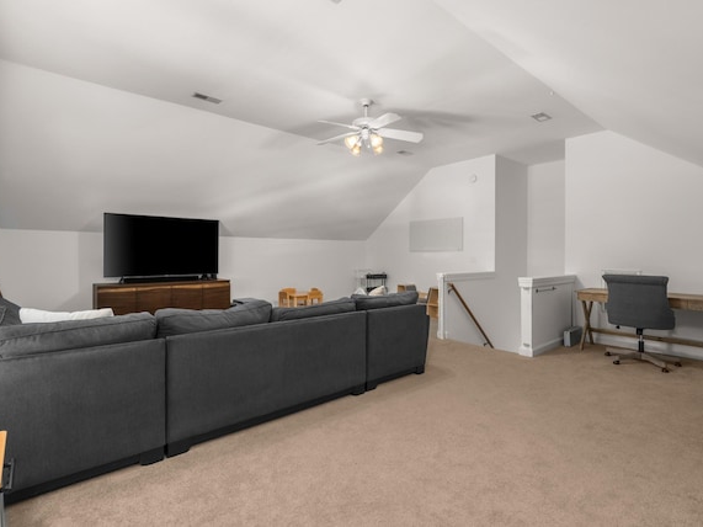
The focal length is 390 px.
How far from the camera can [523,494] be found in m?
1.88

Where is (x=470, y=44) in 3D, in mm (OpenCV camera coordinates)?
(952, -1751, 3138)

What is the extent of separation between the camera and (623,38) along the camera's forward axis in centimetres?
184

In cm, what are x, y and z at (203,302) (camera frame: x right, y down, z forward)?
(-238, 62, 611)

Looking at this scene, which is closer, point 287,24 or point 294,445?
point 294,445

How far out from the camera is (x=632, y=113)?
3.23 m

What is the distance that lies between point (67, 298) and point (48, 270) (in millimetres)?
456

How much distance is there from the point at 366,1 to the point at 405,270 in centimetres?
572

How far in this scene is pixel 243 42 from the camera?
3081mm

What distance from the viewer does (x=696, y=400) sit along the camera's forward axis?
10.4ft

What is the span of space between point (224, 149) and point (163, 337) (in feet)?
12.0

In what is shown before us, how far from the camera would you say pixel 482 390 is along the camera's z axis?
3244mm

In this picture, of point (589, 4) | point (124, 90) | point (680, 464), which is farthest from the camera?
point (124, 90)

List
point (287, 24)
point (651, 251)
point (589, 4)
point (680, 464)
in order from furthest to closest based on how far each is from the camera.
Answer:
point (651, 251) → point (287, 24) → point (680, 464) → point (589, 4)

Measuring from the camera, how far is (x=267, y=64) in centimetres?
345

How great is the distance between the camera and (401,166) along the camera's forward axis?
274 inches

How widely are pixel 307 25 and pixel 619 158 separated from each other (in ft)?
14.1

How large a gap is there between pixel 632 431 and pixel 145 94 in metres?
5.17

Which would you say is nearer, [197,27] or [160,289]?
[197,27]

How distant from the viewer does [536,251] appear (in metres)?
7.05

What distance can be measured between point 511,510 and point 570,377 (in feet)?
7.68

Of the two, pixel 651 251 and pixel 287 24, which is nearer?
pixel 287 24

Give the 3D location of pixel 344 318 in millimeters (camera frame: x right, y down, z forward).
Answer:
(-61, 423, 2984)
